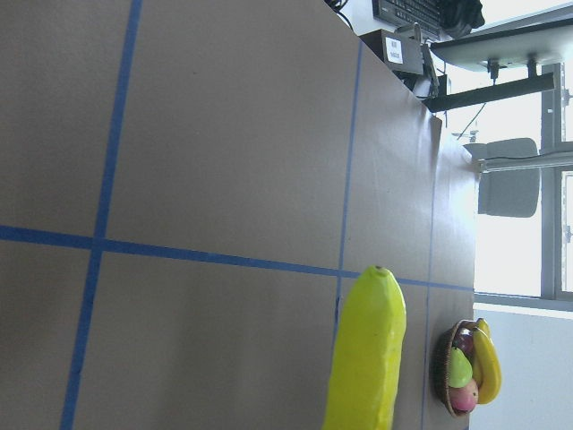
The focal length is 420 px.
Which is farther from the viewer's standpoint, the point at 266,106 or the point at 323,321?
the point at 323,321

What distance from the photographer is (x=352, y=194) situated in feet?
2.23

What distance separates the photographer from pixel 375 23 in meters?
0.98

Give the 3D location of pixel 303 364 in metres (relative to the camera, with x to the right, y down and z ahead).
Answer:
(0.024, 0.202, 0.570)

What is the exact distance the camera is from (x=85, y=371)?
0.34m

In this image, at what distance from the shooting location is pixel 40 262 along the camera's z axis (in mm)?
310

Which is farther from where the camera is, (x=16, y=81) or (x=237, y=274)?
(x=237, y=274)

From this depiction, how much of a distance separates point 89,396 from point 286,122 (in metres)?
0.38

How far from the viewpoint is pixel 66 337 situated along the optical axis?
0.33 metres

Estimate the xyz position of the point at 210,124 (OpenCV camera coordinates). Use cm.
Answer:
(-8.1, -9.9, 44.4)

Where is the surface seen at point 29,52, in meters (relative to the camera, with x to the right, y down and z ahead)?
(-0.190, -0.121, 0.305)

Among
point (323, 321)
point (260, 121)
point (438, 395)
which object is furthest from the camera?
point (438, 395)

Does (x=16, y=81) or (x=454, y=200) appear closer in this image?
(x=16, y=81)

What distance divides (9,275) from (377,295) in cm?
25.5

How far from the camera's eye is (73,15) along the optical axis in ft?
1.09

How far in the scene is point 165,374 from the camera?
1.297ft

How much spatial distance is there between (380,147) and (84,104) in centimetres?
54.7

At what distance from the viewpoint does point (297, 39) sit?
0.56 m

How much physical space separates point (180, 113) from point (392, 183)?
1.643ft

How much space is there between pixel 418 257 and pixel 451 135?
38.4 cm

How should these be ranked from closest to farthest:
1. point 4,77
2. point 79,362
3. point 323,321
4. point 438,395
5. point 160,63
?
point 4,77 → point 79,362 → point 160,63 → point 323,321 → point 438,395

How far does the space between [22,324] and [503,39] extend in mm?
961

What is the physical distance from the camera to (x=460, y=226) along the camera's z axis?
1154 mm
